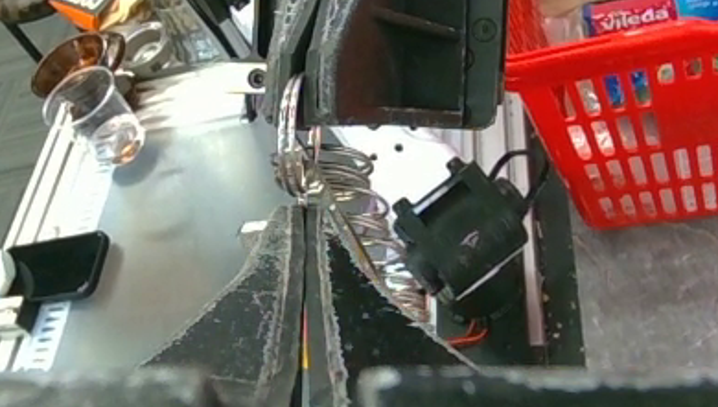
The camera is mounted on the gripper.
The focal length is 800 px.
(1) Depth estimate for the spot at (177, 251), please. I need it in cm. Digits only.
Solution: 80.0
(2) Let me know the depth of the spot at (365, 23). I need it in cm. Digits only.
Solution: 16.3
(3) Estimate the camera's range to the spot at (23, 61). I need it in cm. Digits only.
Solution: 263.6
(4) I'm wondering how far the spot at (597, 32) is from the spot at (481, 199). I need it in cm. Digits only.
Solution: 13.4
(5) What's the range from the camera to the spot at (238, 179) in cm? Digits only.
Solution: 83.1
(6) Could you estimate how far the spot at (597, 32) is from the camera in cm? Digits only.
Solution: 52.0
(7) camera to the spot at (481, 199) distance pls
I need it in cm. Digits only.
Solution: 54.1
